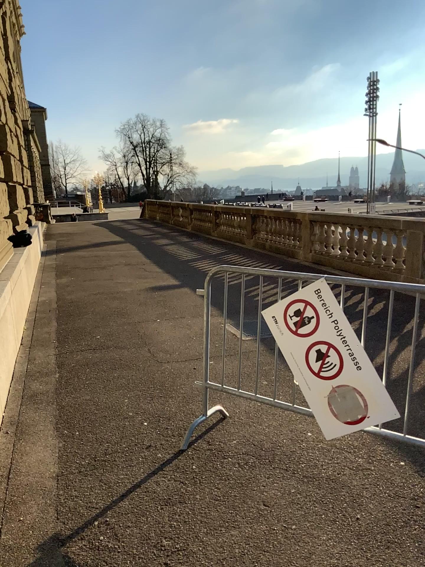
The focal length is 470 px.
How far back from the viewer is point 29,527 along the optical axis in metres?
2.22

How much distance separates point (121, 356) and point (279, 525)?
8.43 feet

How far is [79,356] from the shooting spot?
4477 millimetres

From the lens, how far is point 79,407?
3.45 metres

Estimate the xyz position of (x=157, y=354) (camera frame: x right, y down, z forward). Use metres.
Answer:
(-0.53, 0.75, 4.54)

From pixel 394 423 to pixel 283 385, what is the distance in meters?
1.35

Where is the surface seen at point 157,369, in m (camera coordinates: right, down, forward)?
(-0.49, 0.83, 4.17)

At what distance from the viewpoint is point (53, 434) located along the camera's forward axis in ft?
10.1

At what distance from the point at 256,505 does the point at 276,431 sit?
762 mm

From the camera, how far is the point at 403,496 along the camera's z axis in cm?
245

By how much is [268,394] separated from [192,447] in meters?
0.98

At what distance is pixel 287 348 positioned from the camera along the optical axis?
2.66 metres

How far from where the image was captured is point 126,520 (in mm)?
2268

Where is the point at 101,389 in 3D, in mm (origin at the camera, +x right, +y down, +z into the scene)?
(-886, 908, 3754)

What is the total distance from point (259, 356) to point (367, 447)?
5.23 ft

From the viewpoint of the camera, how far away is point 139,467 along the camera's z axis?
106 inches

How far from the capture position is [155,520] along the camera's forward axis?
7.45ft

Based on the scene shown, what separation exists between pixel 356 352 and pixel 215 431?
1.16m
